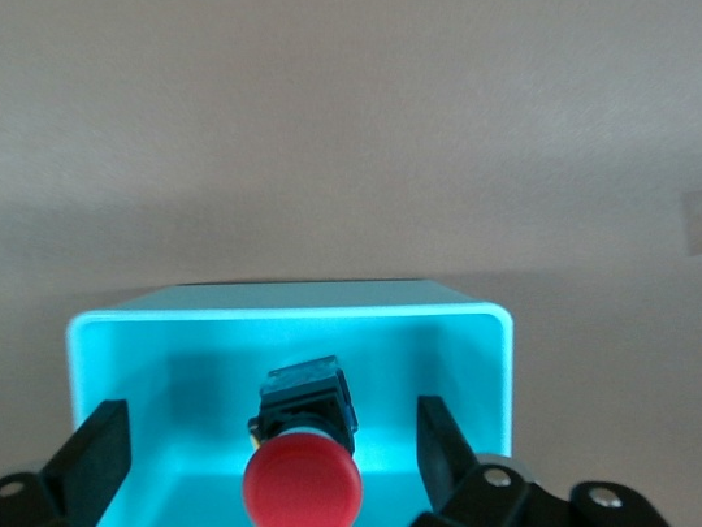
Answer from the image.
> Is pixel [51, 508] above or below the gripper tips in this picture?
Below.
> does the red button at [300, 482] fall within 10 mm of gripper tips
No.
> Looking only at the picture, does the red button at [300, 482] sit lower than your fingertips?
Yes.
